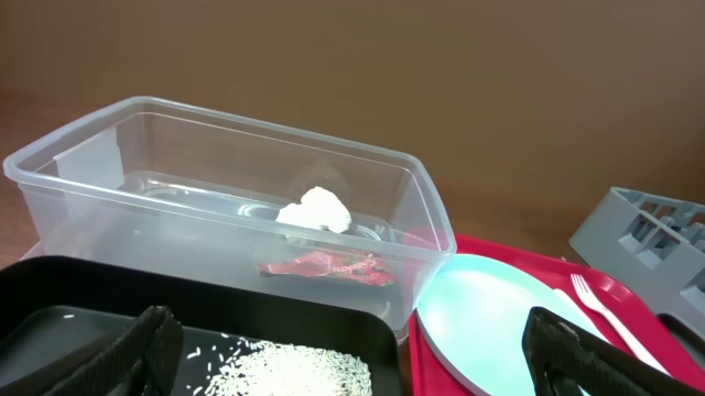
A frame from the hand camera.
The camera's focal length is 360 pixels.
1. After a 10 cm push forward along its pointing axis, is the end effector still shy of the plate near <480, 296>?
yep
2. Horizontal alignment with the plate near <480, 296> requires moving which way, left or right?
That's right.
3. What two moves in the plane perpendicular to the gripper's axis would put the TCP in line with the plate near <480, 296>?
The gripper should go 13.6 cm right and 19.0 cm down.
